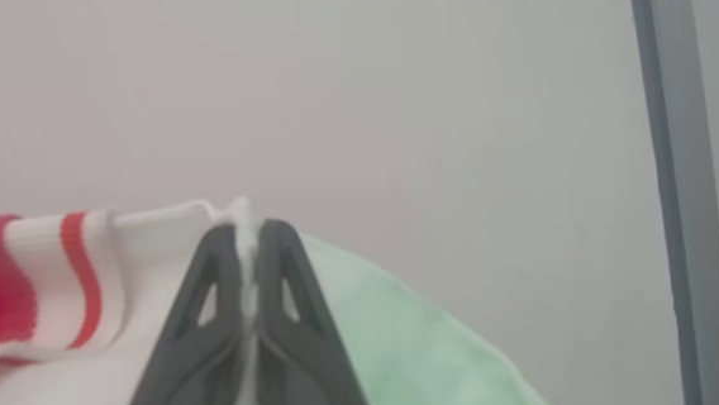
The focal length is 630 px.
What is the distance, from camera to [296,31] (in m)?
0.291

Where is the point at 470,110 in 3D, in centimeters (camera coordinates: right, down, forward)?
(5.2, -4.5, 31.4)

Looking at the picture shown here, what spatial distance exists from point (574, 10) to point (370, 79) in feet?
0.342

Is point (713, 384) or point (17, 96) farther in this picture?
point (713, 384)

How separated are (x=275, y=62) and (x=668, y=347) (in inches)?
9.73

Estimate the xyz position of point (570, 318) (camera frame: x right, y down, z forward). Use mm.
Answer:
(102, 56, 342)

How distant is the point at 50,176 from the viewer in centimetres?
27.7

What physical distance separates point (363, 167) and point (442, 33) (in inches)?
2.94

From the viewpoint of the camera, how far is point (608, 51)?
32.5cm

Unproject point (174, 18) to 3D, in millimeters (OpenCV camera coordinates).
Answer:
(-87, -87, 279)

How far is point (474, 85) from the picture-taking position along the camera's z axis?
313 mm

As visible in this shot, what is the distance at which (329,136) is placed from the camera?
29.9 cm

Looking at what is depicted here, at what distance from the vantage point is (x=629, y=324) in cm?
35.0

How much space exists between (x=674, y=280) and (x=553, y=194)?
96mm

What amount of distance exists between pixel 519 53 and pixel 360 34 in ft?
0.257

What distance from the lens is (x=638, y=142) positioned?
33.8cm

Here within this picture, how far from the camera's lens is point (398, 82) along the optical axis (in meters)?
0.304

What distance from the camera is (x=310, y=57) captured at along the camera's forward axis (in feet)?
0.965

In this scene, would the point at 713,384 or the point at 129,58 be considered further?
the point at 713,384

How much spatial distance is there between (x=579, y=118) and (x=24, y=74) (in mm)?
270
